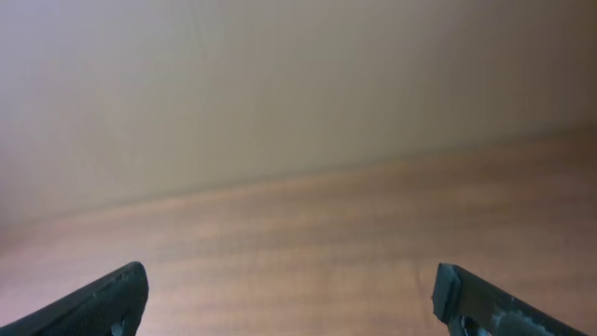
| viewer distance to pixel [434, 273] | 34 cm. |
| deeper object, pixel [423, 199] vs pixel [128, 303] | Pixel [423, 199]. |
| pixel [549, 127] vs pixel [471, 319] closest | Pixel [471, 319]. |
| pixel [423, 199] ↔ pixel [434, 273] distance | 16 cm. |
